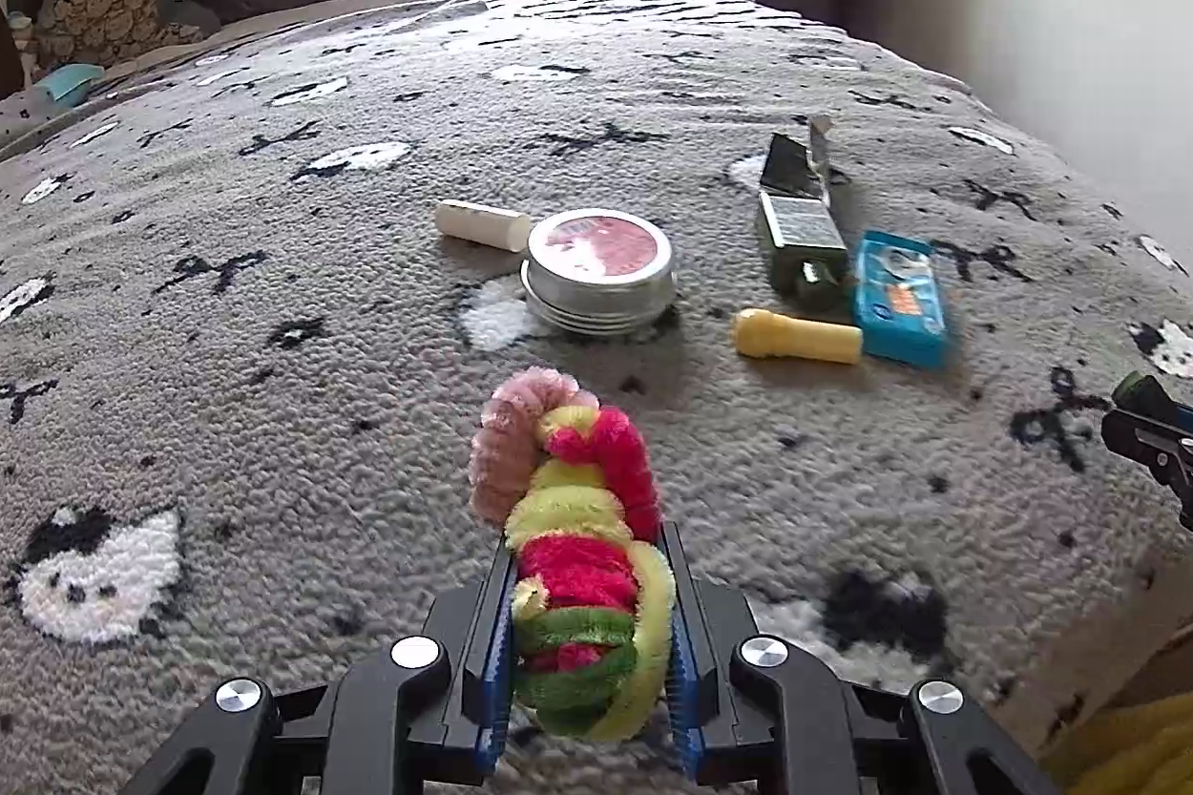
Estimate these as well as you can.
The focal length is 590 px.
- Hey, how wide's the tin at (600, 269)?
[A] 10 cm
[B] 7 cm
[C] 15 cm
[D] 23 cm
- [B]
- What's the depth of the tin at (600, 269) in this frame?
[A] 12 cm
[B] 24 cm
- [B]
